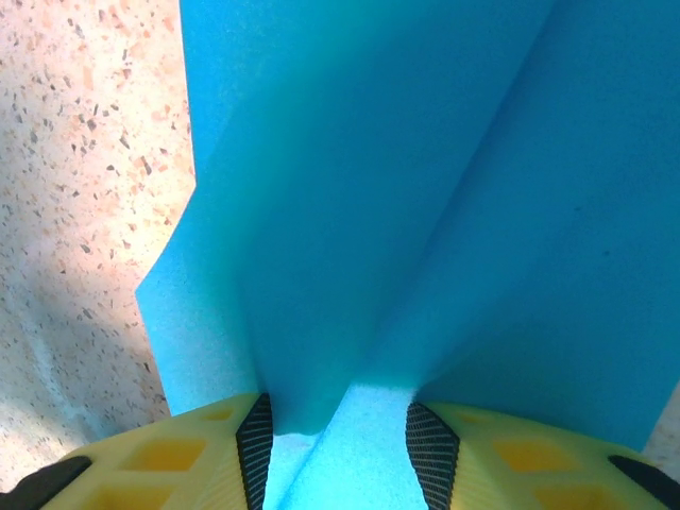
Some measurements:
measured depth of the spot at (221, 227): 9cm.
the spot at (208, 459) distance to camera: 6cm.
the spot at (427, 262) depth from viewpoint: 7cm.
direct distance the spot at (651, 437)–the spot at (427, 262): 5cm.
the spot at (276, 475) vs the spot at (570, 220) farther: The spot at (276, 475).
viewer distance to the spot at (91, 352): 15cm.
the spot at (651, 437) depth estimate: 7cm.
